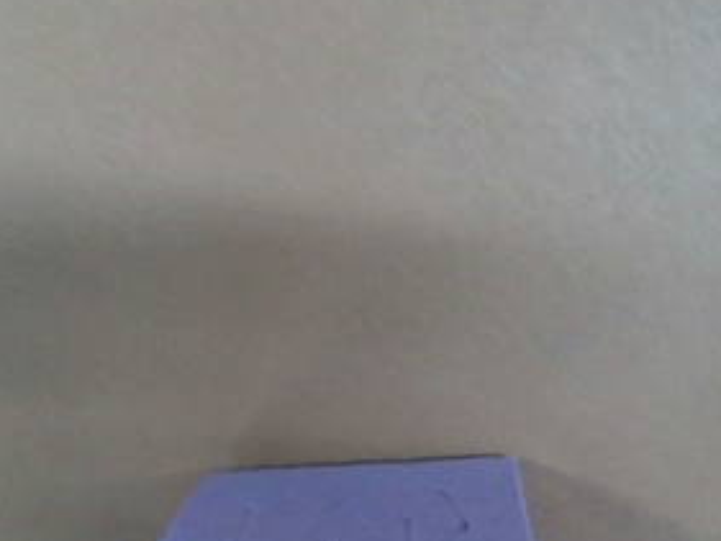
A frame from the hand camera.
**Depth of the surface at x=55, y=170 from the viewer?**
roughly 19.2 cm

**Could you estimate how far the surface at x=627, y=232 is from the camera?**
roughly 18.4 cm

**What's the z-distance of the surface at x=255, y=388 from the camera?**
roughly 19.3 cm

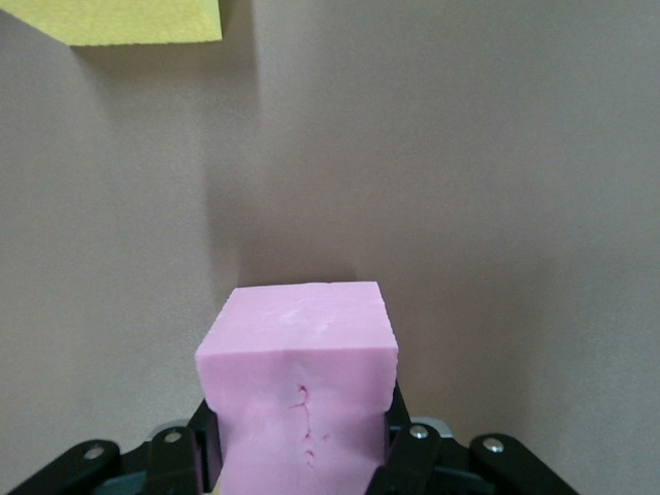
**Depth of the surface at x=172, y=141 from the viewer?**
roughly 16.6 cm

**Could you estimate how far the surface at x=441, y=299 is from the camera?**
roughly 18.8 cm

**What's the z-distance of the surface at x=510, y=397 from the camera?**
roughly 20.2 cm

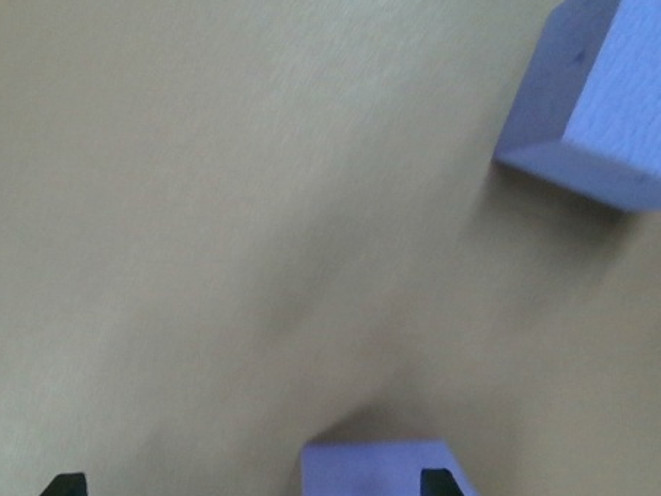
**Depth of the surface at x=348, y=117 from the viewer?**
roughly 22.7 cm

**Could you estimate how far the surface at x=380, y=288 is from the camera?**
roughly 23.2 cm

**What's the z-distance of the surface at x=15, y=239 from the camera?**
roughly 22.2 cm

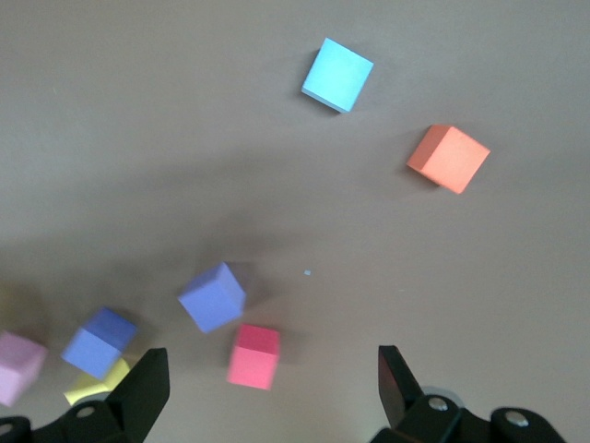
**Depth of the surface at x=100, y=427 from the viewer?**
roughly 9.5 cm

**Could you estimate how far the surface at x=409, y=305 is from the camera?**
roughly 54.8 cm

**What's the z-distance of the surface at x=522, y=380 from the camera?**
roughly 59.2 cm

